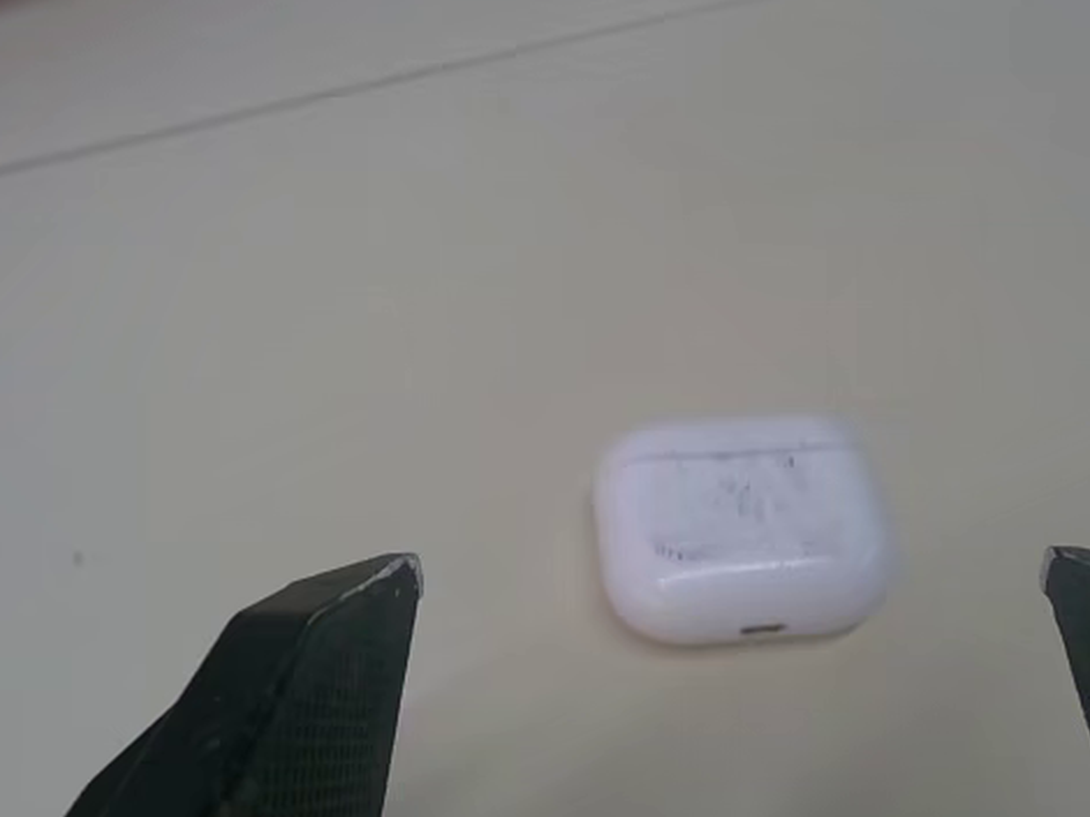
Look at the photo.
### the case at x=741, y=528, width
Use cm.
5.0 centimetres

